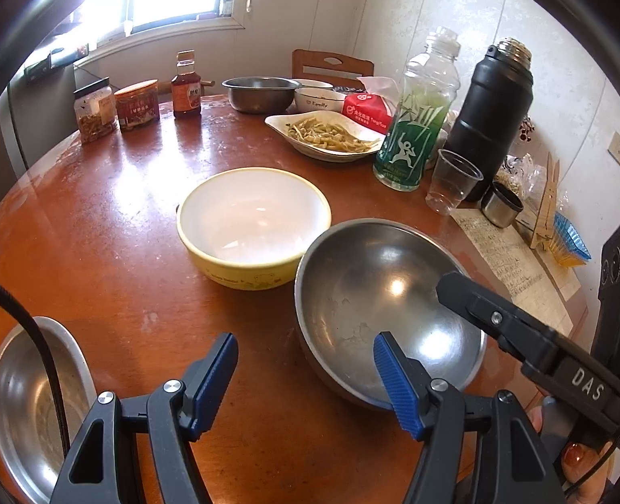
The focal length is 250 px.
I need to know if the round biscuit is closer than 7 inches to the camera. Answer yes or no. The camera can't see the round biscuit from here.
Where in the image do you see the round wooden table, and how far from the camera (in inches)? x=121, y=199, 8.9 inches
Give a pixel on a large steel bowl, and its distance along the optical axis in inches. x=386, y=308, 6.0 inches
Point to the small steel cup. x=501, y=203
